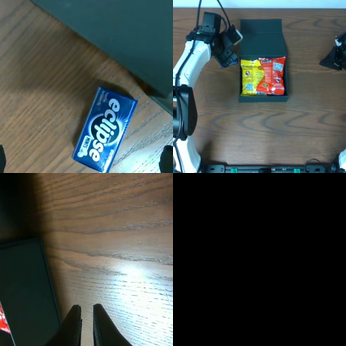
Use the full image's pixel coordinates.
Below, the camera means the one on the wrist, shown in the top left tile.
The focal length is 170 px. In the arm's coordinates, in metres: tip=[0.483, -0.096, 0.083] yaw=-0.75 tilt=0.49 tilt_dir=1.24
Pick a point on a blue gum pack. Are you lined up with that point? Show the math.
Blue gum pack: pixel (104, 136)
Going straight down, the gripper lands at: (94, 128)
Gap right in the picture ≈ 0.009 m
Gap up in the picture ≈ -0.008 m
Picture right, in the arm's axes = (cos(yaw), sin(yaw)) = (cos(-0.75), sin(-0.75)) = (0.732, -0.682)
Picture up, in the arm's axes = (-sin(yaw), cos(yaw)) = (0.682, 0.732)
Move = gap right × picture right + gap up × picture up = 0.009 × (0.732, -0.682) + (-0.008) × (0.682, 0.732) = (0.001, -0.012) m
Target = tip + move = (0.483, -0.096) + (0.001, -0.012) = (0.484, -0.108) m
Distance to move = √(0.001² + (-0.012)²) = 0.012 m
Lined up (within 0.02 m)? 0.012 < 0.02, so yes
